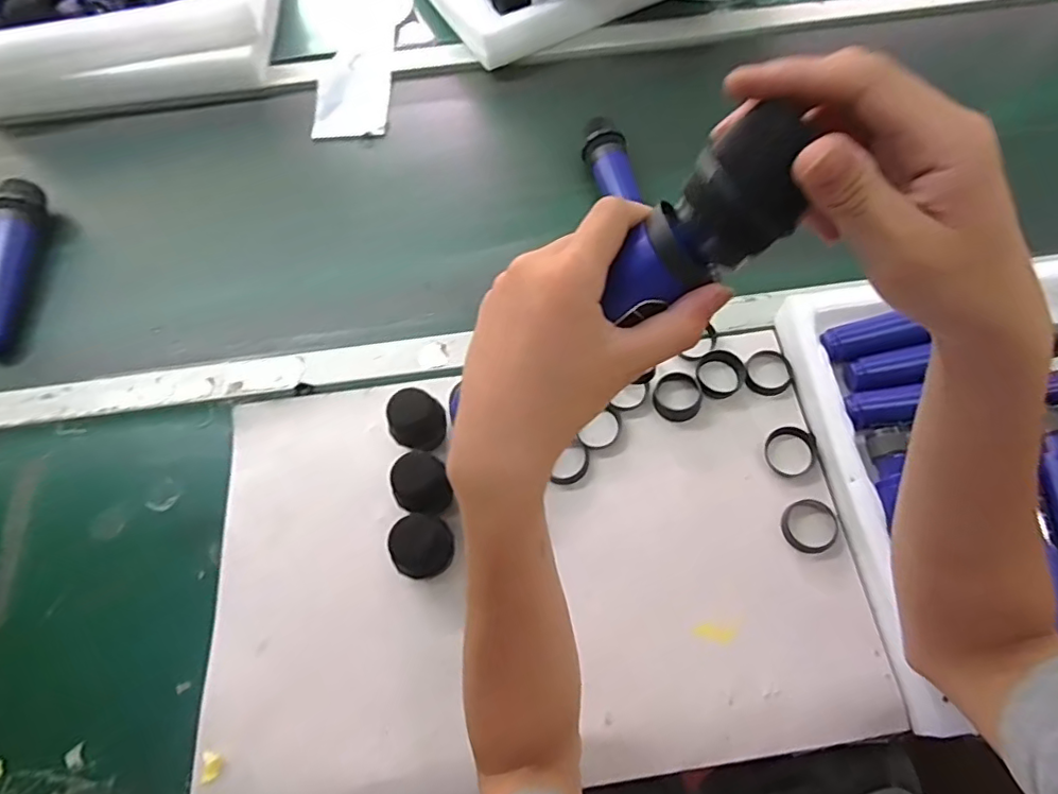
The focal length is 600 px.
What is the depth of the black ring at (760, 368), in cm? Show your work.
Edges: (745, 374), (793, 374)
True size ~ 4.5 cm
Size in pixels = 793 - 745 = 48 px
Depth = focal length * true size / size in pixels = 600 * 4.5 / 48 = 56.2 cm
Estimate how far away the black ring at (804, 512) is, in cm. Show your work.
Edges: (780, 527), (840, 527)
True size ~ 5.0 cm
Size in pixels = 840 - 780 = 60 px
Depth = focal length * true size / size in pixels = 600 * 5.0 / 60 = 50.0 cm
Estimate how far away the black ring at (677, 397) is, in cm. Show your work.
Edges: (651, 396), (703, 396)
True size ~ 4.7 cm
Size in pixels = 703 - 651 = 52 px
Depth = focal length * true size / size in pixels = 600 * 4.7 / 52 = 54.2 cm
